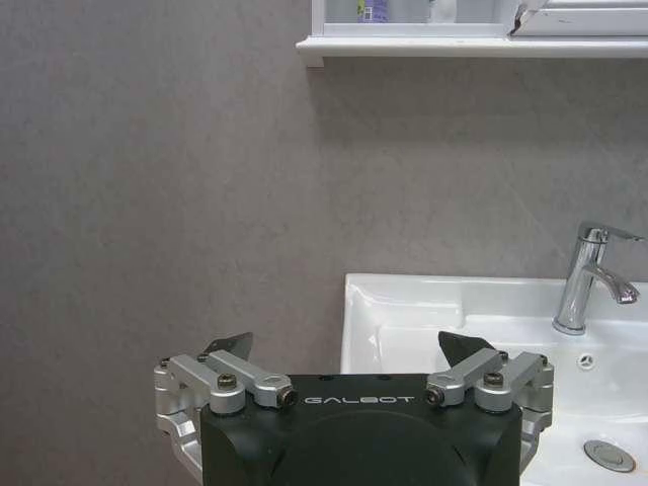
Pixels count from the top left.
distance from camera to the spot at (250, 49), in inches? It's 26.4in away.
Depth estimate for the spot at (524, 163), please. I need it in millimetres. Looks like 691mm.
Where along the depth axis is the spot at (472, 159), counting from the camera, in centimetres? The camera is 69.5cm from the spot at (472, 159).
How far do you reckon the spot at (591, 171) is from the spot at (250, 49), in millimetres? The distance is about 625mm.
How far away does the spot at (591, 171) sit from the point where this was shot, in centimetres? It's roughly 68.8cm from the lens.
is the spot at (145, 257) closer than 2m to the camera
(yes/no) yes
